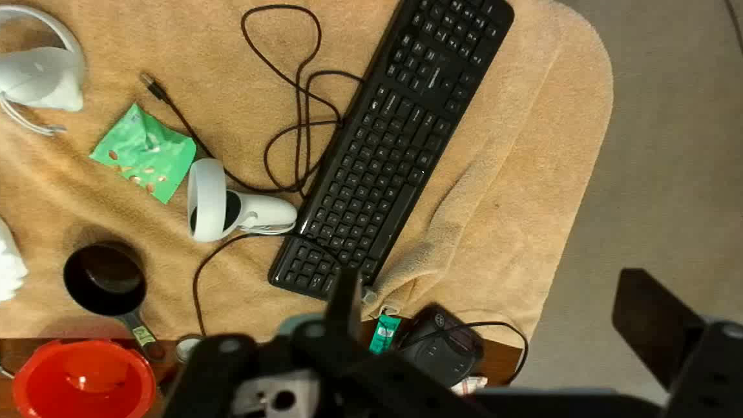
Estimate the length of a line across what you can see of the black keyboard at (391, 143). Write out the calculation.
Real size ≈ 13.8 cm
Endpoints: (344, 120), (436, 166)
Apparent size = sqrt((436 - 344)^2 + (166 - 120)^2) = 103 px
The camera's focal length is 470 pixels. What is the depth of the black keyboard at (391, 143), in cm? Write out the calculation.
Distance from the camera = focal length * real size / apparent size = 470 * 13.8 / 103 = 63.0 cm
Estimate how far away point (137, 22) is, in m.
0.500
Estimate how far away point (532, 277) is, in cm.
78.2
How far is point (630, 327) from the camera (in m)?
0.149
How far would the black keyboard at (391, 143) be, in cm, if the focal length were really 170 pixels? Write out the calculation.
Distance from the camera = focal length * real size / apparent size = 170 * 13.8 / 103 = 22.8 cm
